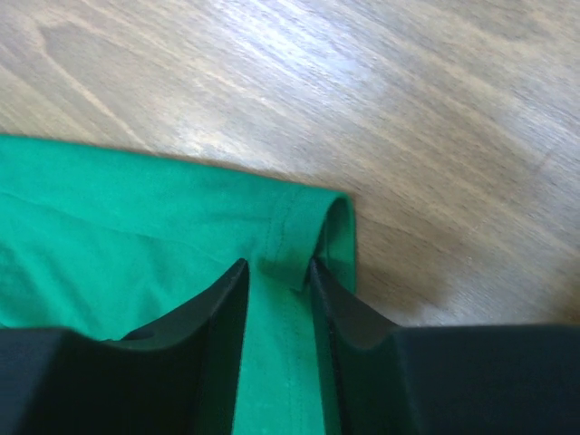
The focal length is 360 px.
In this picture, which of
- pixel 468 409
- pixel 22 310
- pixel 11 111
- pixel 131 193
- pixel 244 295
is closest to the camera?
pixel 468 409

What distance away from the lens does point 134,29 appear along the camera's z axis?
6.13 inches

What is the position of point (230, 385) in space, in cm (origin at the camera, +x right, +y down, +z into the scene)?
(-1.8, 4.7, 10.1)

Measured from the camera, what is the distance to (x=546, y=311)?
124 millimetres

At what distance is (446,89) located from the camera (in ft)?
0.385

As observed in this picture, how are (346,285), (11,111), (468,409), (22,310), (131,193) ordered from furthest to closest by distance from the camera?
(22,310), (11,111), (131,193), (346,285), (468,409)

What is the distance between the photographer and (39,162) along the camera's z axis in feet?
0.632

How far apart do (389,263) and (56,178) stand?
0.578 ft

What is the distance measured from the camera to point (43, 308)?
22.3 cm

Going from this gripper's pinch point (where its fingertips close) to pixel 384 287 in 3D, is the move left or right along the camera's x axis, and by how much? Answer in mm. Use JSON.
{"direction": "right", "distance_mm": 43}

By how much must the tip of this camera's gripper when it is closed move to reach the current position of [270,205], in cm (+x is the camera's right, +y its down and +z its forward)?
(-0.3, -2.6, 0.0)

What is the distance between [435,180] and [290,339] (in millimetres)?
94

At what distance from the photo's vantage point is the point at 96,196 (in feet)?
0.595

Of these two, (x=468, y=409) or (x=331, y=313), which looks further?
(x=331, y=313)

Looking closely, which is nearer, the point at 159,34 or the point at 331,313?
the point at 331,313

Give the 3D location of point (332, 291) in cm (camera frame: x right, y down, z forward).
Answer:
(1.2, 2.1, 10.6)

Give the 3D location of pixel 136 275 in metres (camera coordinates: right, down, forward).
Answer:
(-0.083, 0.030, 0.189)

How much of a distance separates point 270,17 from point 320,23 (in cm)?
2.0

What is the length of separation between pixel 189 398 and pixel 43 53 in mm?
196

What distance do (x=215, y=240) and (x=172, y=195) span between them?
0.029 meters

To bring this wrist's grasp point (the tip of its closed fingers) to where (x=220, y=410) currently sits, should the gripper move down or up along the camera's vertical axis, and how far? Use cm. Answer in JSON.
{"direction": "down", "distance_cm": 2.7}

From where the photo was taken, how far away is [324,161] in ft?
0.458

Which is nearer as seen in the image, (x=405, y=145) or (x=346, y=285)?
(x=405, y=145)

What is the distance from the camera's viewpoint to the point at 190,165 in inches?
6.35

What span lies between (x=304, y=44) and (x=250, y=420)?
0.585 ft

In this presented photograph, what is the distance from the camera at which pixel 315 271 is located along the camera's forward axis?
0.128 meters

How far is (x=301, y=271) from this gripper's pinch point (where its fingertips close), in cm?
1.0
